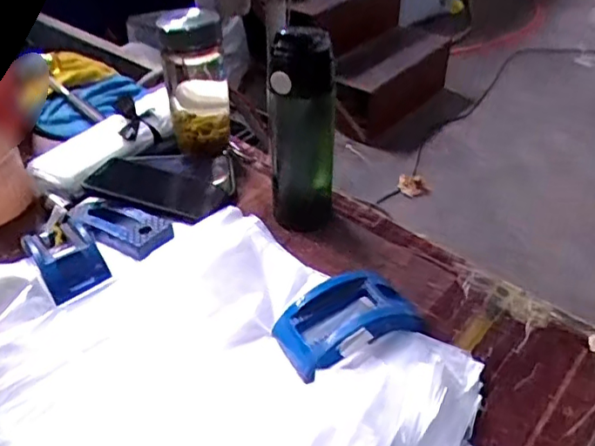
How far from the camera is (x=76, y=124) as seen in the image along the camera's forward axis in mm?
854

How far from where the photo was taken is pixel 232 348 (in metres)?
0.522

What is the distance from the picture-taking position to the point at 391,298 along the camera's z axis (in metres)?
0.525

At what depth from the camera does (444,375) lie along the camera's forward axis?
0.486m

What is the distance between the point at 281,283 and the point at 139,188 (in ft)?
0.869

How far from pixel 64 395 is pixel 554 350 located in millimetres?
433

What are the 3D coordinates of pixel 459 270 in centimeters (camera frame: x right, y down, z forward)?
(17.4, 5.1, 61.5)

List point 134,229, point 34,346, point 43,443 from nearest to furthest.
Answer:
point 43,443, point 34,346, point 134,229

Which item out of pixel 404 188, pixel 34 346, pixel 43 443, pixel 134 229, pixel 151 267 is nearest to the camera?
pixel 43 443

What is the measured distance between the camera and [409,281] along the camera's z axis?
1.986 feet

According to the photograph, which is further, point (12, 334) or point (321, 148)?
point (321, 148)

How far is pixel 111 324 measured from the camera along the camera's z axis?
20.26 inches

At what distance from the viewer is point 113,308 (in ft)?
1.711

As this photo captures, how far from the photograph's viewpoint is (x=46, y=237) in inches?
24.71

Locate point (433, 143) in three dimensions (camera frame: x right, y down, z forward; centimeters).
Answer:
(49.2, -28.9, 207.8)

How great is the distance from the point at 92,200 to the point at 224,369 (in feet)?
1.022

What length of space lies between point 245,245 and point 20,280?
0.219 metres

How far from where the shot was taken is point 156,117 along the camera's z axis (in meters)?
0.802

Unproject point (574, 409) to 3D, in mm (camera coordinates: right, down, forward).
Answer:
(230, 155, 477)

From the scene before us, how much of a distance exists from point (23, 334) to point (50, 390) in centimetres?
5.9

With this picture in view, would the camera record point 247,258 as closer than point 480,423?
No

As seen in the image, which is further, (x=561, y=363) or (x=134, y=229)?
(x=134, y=229)

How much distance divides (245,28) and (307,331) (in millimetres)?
2204
